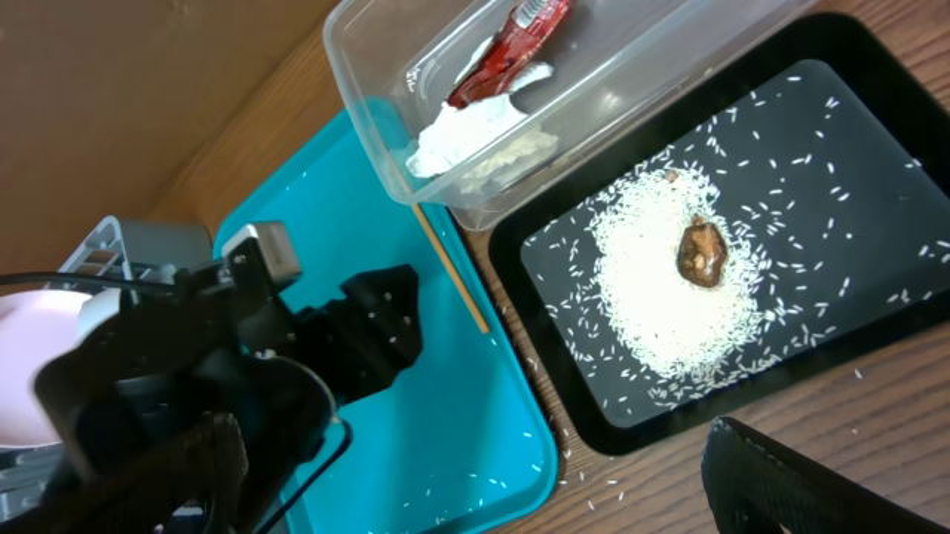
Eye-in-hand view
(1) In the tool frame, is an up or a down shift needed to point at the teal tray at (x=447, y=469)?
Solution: Down
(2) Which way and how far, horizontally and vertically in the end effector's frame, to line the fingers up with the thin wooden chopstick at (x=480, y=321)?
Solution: Right: 0.6 centimetres, down: 14.1 centimetres
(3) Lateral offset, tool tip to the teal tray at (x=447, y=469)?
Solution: Left: 2.2 centimetres
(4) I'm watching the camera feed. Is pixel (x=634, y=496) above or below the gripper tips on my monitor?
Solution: Below
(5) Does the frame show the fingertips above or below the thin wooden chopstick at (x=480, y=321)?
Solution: Below
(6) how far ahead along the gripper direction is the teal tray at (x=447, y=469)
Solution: 23.2 centimetres
